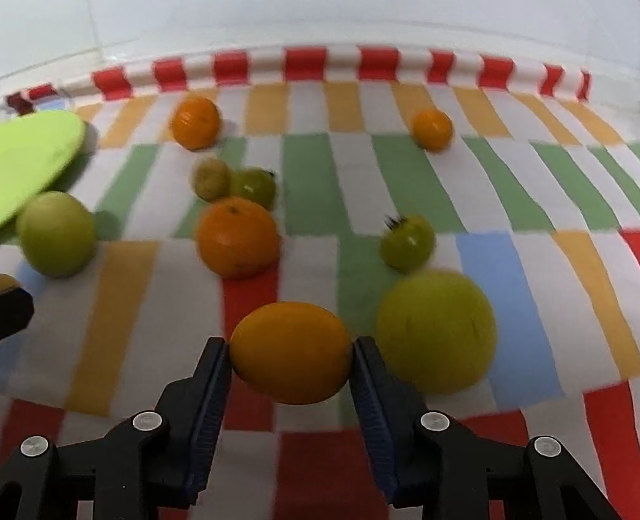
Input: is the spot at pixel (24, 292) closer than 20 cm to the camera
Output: yes
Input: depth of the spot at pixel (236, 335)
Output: about 11.2 cm
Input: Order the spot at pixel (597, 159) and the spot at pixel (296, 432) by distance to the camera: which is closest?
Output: the spot at pixel (296, 432)
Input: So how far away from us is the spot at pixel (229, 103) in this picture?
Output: about 34.2 cm
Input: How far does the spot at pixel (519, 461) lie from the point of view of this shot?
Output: about 6.7 cm
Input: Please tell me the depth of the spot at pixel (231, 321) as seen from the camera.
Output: about 18.2 cm
